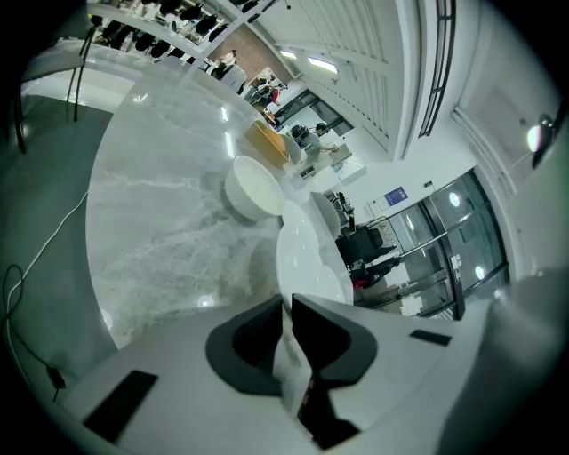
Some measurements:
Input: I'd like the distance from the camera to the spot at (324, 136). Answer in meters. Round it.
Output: That's 2.80 meters.
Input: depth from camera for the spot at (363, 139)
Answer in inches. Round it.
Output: It's about 105 inches away.
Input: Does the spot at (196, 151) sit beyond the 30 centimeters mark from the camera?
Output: No.
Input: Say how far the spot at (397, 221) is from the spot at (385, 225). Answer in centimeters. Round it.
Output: Somewhere around 40 centimeters.
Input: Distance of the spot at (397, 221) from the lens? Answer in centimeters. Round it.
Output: I'd estimate 240 centimeters.
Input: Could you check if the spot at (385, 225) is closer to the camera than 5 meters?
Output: Yes.
